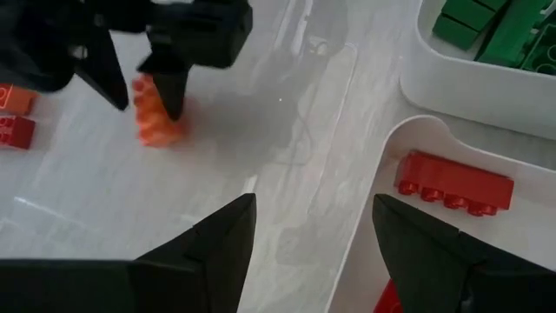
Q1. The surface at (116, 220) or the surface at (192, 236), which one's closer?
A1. surface at (192, 236)

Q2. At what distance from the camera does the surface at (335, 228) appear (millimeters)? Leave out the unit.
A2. 226

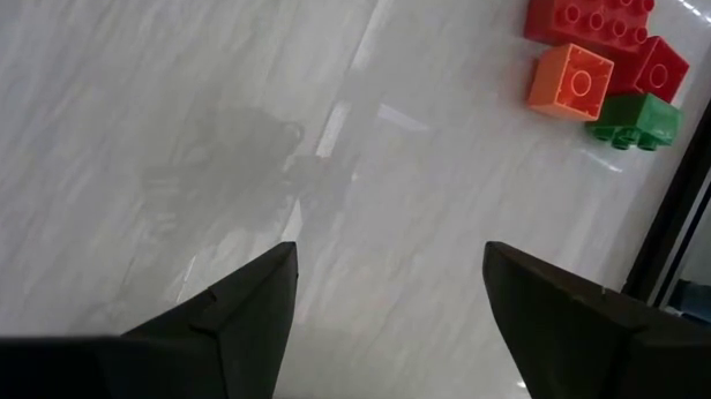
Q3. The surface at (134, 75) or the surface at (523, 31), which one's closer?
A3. surface at (134, 75)

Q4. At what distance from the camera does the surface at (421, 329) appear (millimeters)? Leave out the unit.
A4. 224

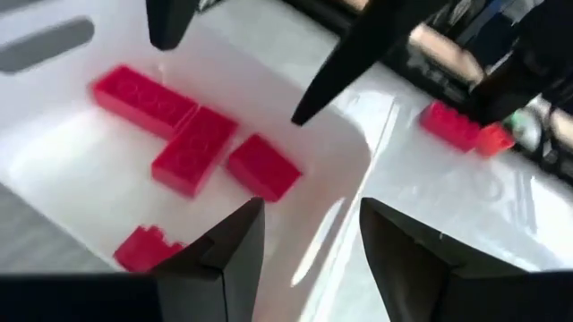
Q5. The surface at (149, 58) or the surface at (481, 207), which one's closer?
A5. surface at (149, 58)

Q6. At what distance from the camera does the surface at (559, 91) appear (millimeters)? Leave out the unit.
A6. 318

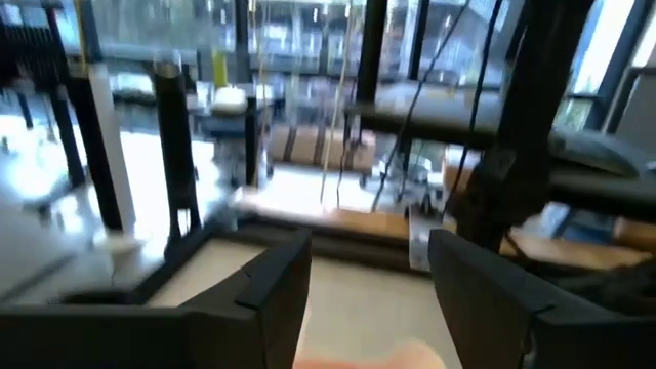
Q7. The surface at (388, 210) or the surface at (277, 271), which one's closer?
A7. surface at (277, 271)

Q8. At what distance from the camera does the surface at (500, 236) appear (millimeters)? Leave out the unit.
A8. 397

